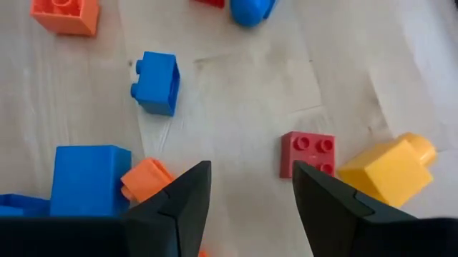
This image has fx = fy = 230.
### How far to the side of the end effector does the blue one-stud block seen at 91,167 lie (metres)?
0.086m to the left

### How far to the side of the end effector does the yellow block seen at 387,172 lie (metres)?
0.087m to the right

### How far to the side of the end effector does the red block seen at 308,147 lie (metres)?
0.040m to the right

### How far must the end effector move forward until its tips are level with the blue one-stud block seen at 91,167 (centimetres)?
1.4cm

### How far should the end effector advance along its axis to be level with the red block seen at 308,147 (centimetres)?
4.1cm

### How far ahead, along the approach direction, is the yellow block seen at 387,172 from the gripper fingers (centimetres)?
2.9cm

